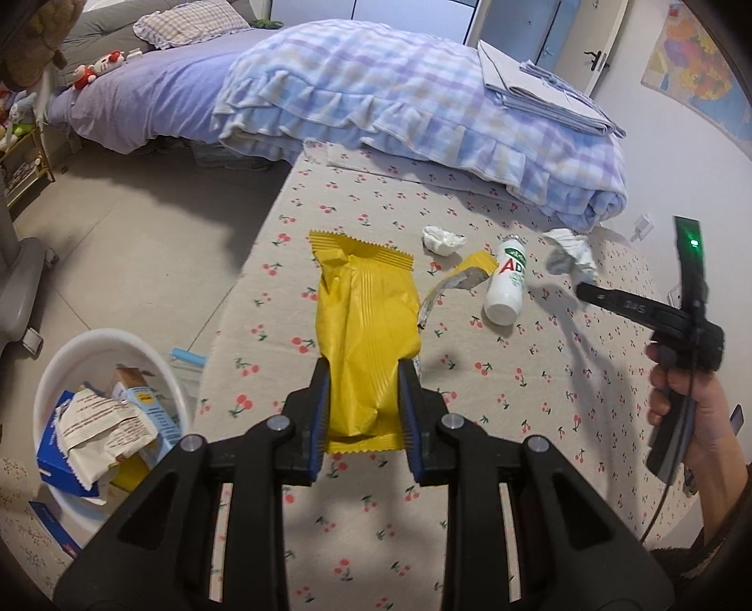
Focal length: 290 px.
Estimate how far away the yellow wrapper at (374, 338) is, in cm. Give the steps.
Real size ≈ 4.4 cm
Opposite edges: (318, 343), (419, 335)
Apparent size = sqrt((419 - 318)^2 + (343 - 335)^2) = 101 px
Distance = focal length * real size / apparent size = 290 * 4.4 / 101 = 12.6 cm
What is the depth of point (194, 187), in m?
0.730
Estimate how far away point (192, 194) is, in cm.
71.2
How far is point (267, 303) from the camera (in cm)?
22.4
